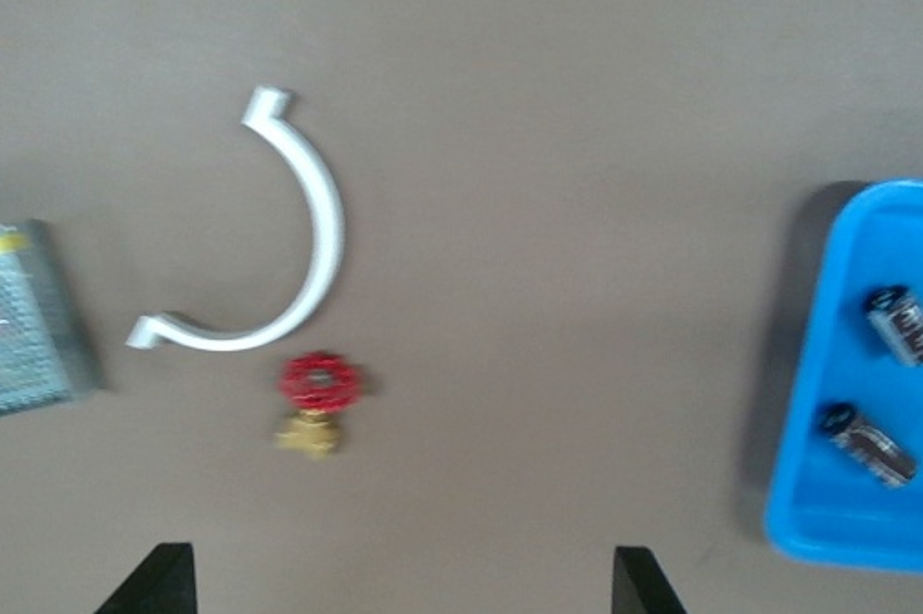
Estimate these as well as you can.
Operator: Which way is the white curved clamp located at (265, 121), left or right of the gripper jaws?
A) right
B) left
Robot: B
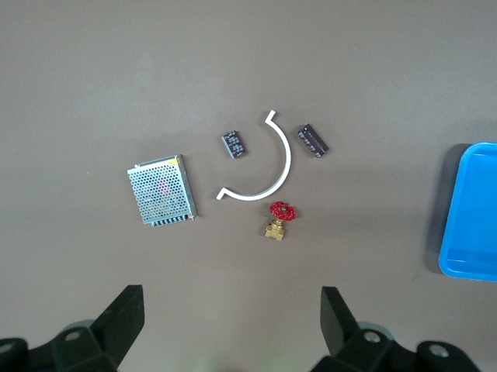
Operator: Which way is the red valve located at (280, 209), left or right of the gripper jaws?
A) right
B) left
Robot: A
